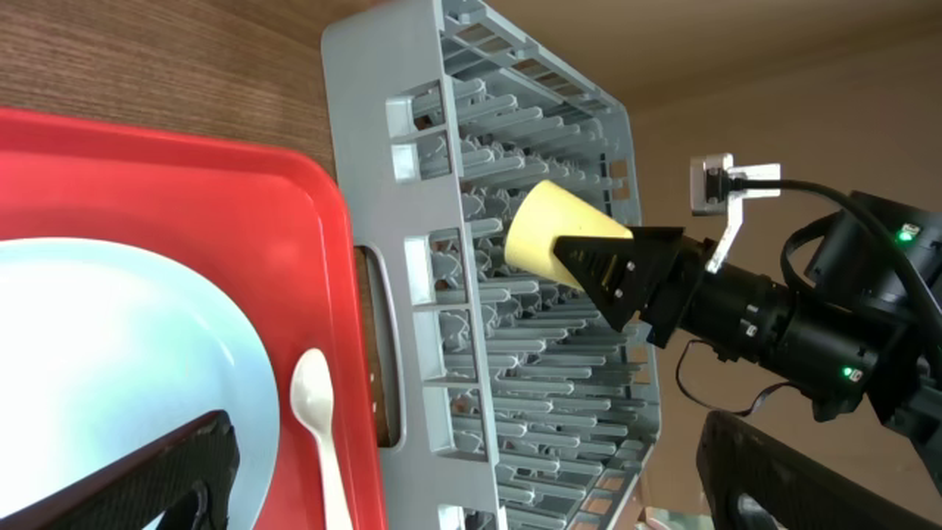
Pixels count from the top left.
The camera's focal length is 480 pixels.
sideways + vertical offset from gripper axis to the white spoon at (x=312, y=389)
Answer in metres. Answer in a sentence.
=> The sideways and vertical offset from the gripper's axis to the white spoon at (x=312, y=389) is 0.101 m to the left and 0.131 m down.
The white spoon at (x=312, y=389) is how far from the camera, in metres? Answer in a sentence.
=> Seen from the camera, the white spoon at (x=312, y=389) lies at a depth of 0.302 m.
